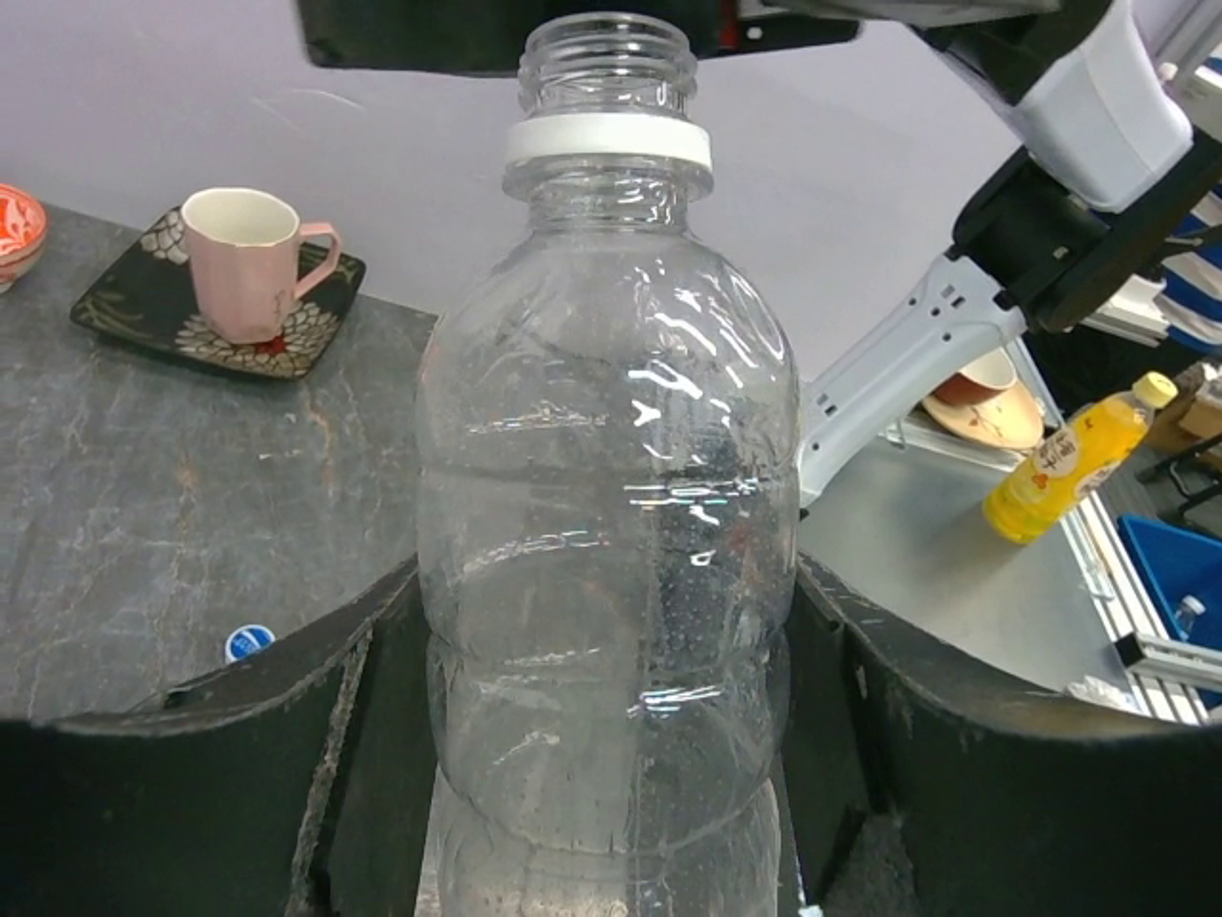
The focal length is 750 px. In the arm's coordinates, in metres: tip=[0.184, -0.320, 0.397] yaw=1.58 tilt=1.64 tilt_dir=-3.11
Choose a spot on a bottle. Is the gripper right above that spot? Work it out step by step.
Bottle: at (608, 516)
Going straight down, the gripper lands at: (614, 554)
Offset right in the image ≈ -0.013 m
Offset up in the image ≈ -0.031 m, after correcting for the viewing angle (in raw pixels, the point is above the landing spot)
Image right, in the arm's axes = (cos(yaw), sin(yaw)) = (cos(1.58), sin(1.58)) = (-0.009, 1.000)
Image up, in the arm's axes = (-sin(yaw), cos(yaw)) = (-1.000, -0.009)
Move = offset right × image right + offset up × image up = -0.013 × (-0.009, 1.000) + (-0.031) × (-1.000, -0.009) = (0.031, -0.013) m
Target = tip + move = (0.184, -0.320) + (0.031, -0.013) = (0.215, -0.333) m
Length of the move = √(0.031² + (-0.013)²) = 0.034 m
Lined up (within 0.02 m)? 0.034 ≥ 0.02, so no
